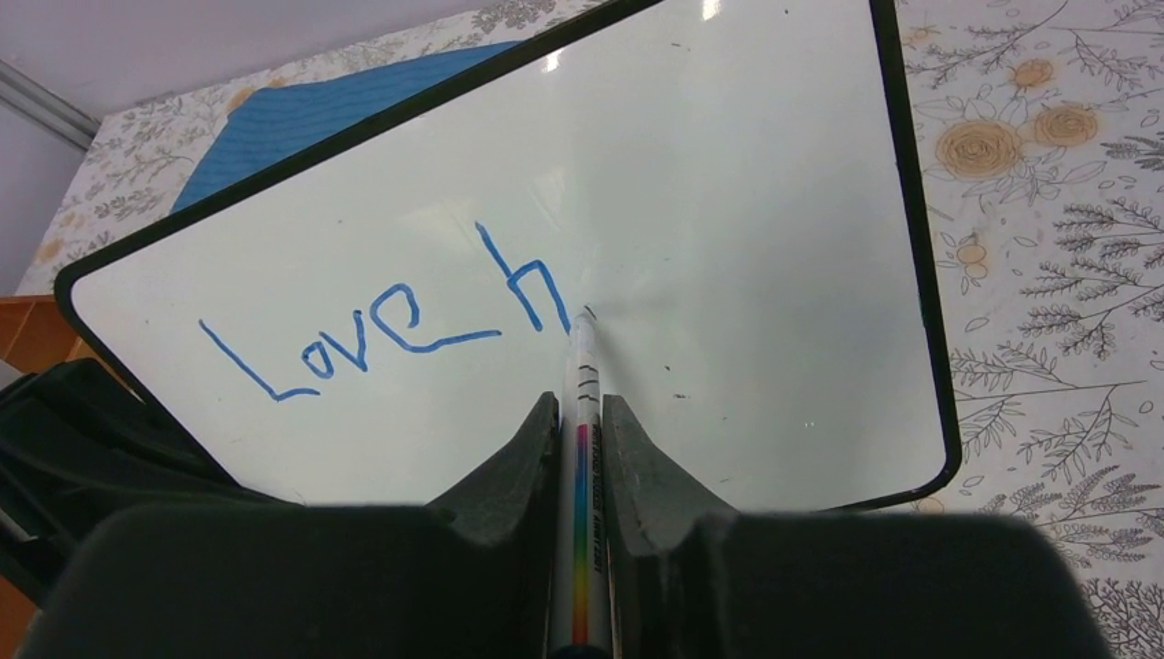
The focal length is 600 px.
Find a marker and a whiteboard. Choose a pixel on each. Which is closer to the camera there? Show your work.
Marker: pixel (579, 604), depth ≈ 8.4 cm
Whiteboard: pixel (660, 172), depth ≈ 18.0 cm
Comparison: 8.4 < 18.0
Closer: marker
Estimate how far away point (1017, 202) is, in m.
0.299
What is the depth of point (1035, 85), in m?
0.320
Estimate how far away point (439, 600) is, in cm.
4.1
